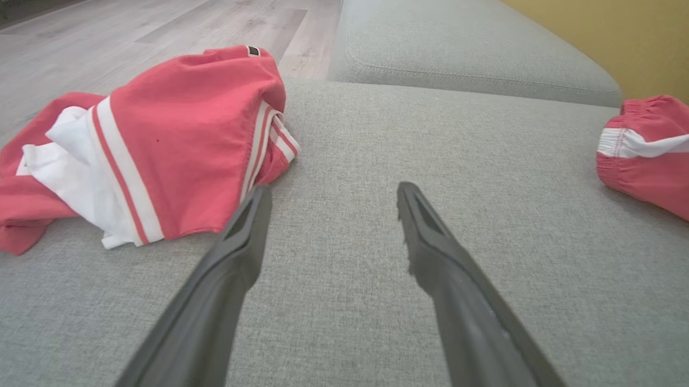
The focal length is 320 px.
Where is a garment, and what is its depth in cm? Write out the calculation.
Location: (144, 159)
Edges: (111, 93), (144, 243)
Apparent size = √((144 − 111)² + (243 − 93)²) = 154 px
Actual size ≈ 9.0 cm
Depth = focal length × actual size / apparent size = 320 × 9.0 / 154 = 18.7 cm
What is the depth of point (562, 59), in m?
0.606
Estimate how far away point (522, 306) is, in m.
0.174
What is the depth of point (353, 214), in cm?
22.0
